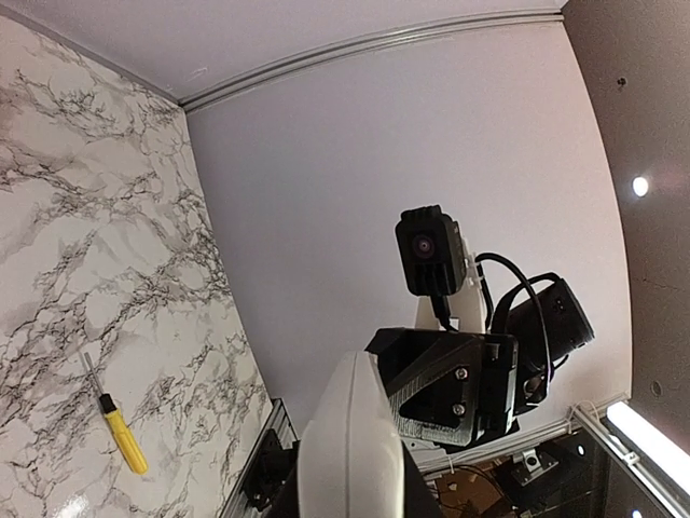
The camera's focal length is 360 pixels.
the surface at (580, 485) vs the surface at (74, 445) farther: the surface at (580, 485)
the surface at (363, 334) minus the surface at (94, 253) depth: 43.0 centimetres
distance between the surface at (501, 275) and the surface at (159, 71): 82.7 centimetres
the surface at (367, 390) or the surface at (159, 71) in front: the surface at (367, 390)
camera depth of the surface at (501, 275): 76.3 centimetres
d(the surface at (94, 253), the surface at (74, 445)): 22.2 centimetres
